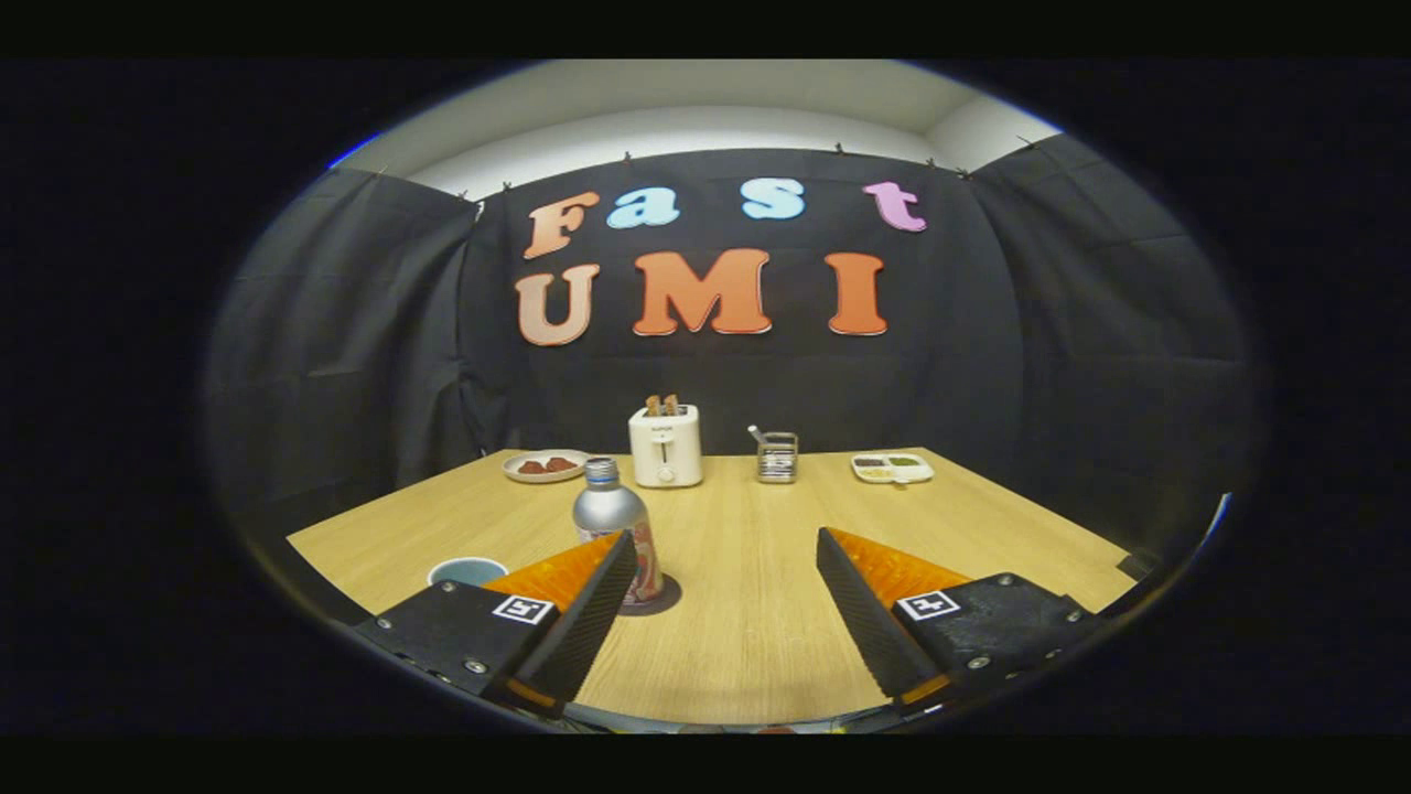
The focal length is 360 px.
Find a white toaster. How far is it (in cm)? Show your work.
Pixel: (665, 444)
Edge pixels: (630, 448), (699, 445)
Size in pixels = sqrt((699 - 630)**2 + (448 - 445)**2) = 69 px
True size ~ 13.8 cm
Distance = focal length * true size / size in pixels = 360 * 13.8 / 69 = 72.0 cm
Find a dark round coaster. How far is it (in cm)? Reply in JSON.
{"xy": [663, 601], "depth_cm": 32.5}
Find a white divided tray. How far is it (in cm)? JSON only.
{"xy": [892, 467], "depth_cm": 69.1}
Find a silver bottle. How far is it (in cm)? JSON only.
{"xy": [613, 518], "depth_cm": 28.4}
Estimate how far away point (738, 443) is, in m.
0.92
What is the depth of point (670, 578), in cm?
37.6
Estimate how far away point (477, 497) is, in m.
0.60
